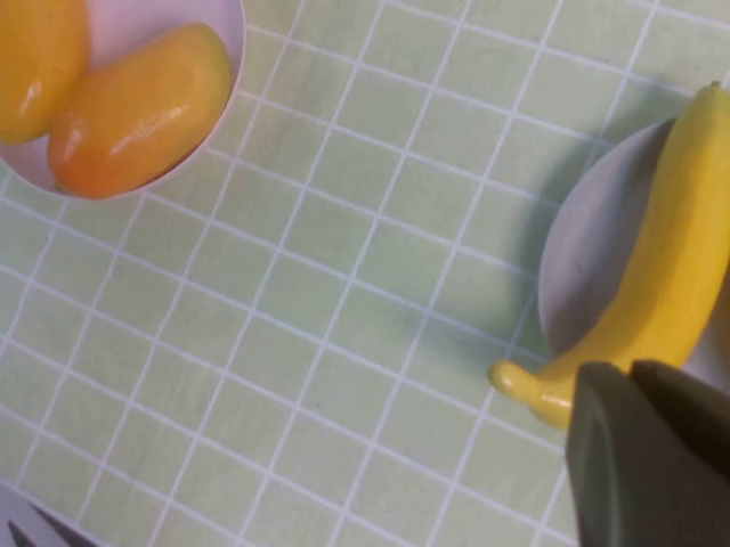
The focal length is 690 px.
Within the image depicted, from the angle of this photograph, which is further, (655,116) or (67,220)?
(67,220)

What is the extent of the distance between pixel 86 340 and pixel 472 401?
0.242m

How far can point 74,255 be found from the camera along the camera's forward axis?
1.452 feet

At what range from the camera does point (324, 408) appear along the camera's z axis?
1.312 ft

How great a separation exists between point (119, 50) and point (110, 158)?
11.1 centimetres

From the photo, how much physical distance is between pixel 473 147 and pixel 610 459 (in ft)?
1.052

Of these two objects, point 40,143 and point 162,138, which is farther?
point 40,143

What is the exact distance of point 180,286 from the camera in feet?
1.397

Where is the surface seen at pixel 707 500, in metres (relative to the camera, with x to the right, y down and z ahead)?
(0.040, 0.025, 0.082)

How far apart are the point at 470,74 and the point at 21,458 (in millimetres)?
362

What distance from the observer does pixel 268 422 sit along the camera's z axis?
40.6 cm

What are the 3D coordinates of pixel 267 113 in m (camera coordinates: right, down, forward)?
(-0.058, -0.107, 0.422)

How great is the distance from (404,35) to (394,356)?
0.614 feet

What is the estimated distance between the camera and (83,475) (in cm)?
42.9

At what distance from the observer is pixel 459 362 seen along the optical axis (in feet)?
1.266

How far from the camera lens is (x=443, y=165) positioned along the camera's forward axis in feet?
1.300

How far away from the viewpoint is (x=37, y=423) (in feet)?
1.439

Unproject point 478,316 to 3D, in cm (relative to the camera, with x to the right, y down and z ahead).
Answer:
(6.5, 1.6, 38.6)

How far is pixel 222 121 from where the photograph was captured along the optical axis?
426mm

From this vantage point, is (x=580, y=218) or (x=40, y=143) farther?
(x=40, y=143)

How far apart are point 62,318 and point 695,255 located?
1.190 feet
